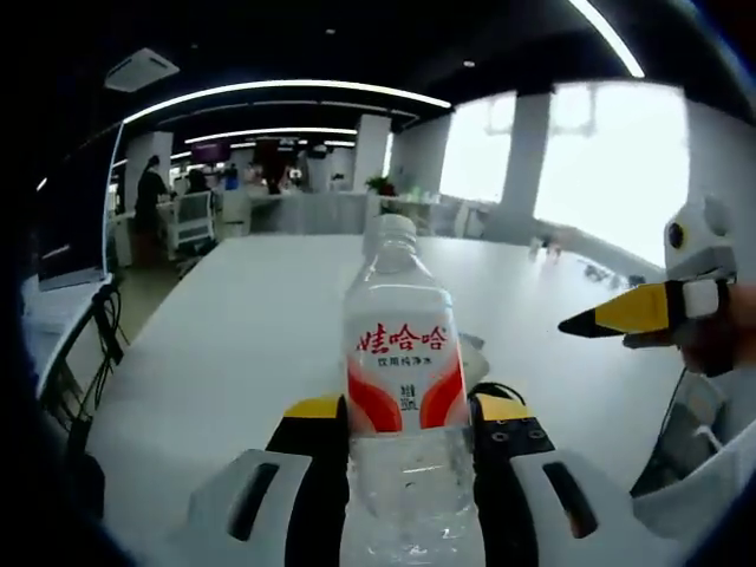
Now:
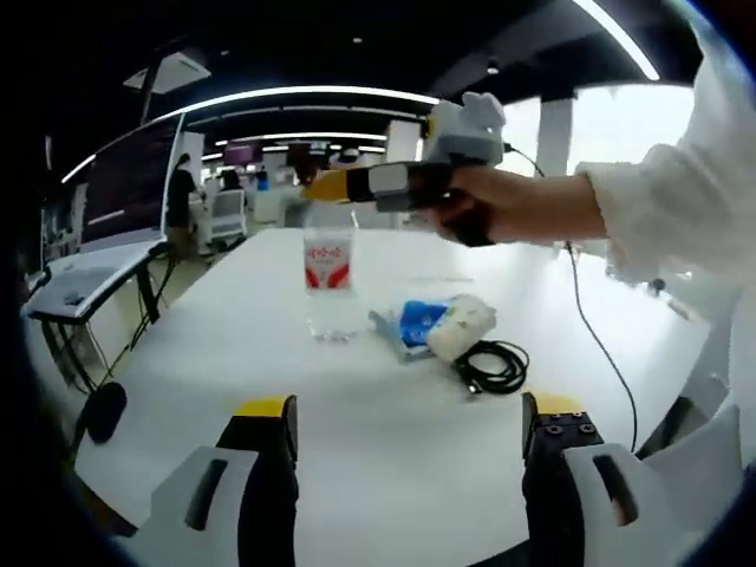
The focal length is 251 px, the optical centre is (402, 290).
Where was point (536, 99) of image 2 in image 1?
[512, 93]
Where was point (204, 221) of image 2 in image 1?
[172, 226]
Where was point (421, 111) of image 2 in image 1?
[392, 105]
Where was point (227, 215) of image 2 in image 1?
[193, 219]
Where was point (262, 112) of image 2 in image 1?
[231, 108]
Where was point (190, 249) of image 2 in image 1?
[160, 255]
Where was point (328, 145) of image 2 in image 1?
[297, 141]
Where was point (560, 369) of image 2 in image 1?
[553, 404]
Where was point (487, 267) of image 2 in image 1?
[466, 277]
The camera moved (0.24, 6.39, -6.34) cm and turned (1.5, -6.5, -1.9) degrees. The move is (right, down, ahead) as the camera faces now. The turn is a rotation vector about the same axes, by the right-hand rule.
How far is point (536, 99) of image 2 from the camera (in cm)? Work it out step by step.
Same point in image 1: (512, 93)
Lens distortion: too large to triangulate
Depth ≈ 234.2 cm
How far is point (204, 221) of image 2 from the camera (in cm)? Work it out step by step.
Same point in image 1: (172, 226)
Lens distortion: too large to triangulate
Depth ≈ 206.3 cm
